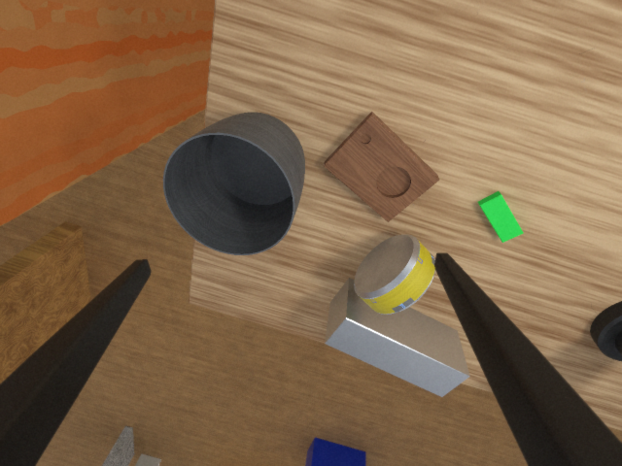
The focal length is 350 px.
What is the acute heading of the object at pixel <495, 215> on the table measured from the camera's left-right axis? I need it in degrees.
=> 51
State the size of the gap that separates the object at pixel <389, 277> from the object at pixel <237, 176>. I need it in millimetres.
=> 103
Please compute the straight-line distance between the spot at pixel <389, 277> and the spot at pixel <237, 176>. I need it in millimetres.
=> 190
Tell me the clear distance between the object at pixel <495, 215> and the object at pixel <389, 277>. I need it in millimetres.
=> 66
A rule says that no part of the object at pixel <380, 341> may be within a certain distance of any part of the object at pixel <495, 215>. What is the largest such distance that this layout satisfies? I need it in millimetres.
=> 135
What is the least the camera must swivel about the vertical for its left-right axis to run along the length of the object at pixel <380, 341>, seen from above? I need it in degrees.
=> 26
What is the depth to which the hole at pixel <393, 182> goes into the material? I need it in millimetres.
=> 6
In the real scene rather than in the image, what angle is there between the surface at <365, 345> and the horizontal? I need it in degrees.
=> 0
